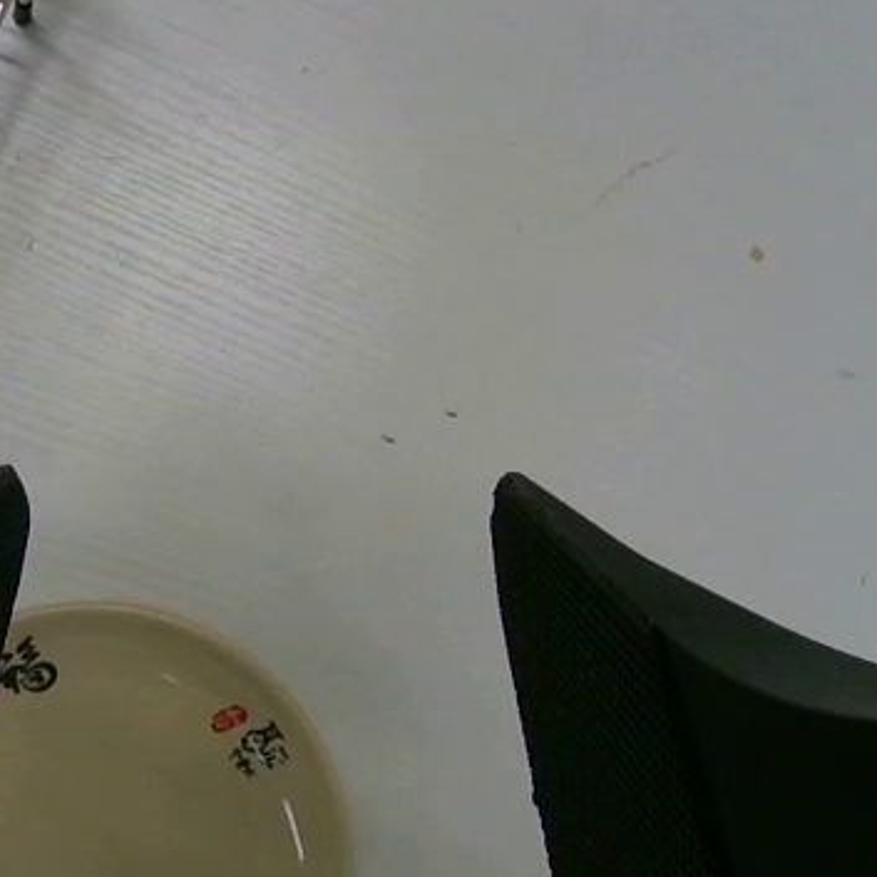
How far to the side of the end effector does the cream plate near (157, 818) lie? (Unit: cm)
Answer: left: 3.6
